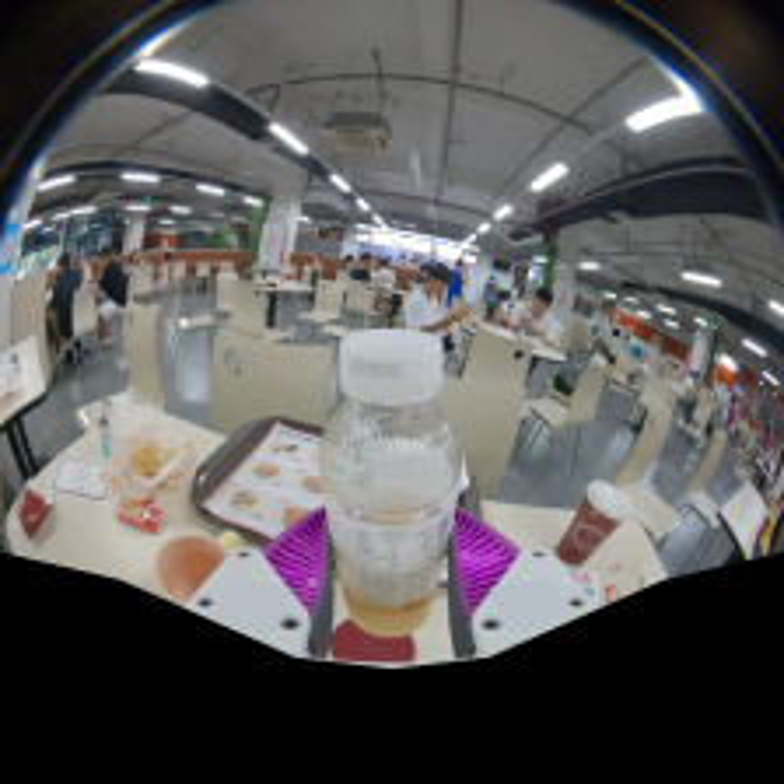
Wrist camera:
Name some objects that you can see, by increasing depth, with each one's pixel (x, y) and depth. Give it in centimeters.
- beige chair: [250, 379], 73.9 cm
- beige chair: [484, 414], 76.1 cm
- beige chair: [148, 386], 100.4 cm
- beige chair: [491, 355], 166.7 cm
- beige chair: [547, 414], 181.6 cm
- ceiling light: [554, 173], 260.2 cm
- beige chair: [330, 299], 347.5 cm

